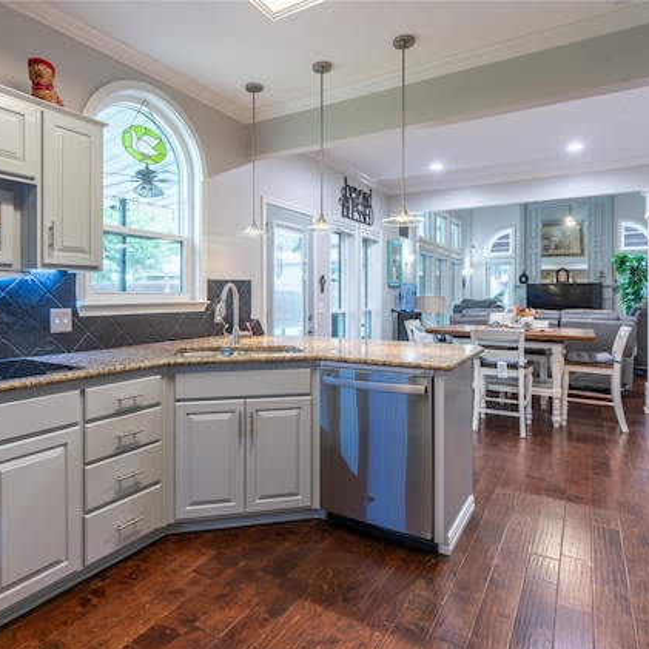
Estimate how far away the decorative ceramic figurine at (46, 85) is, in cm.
217.4
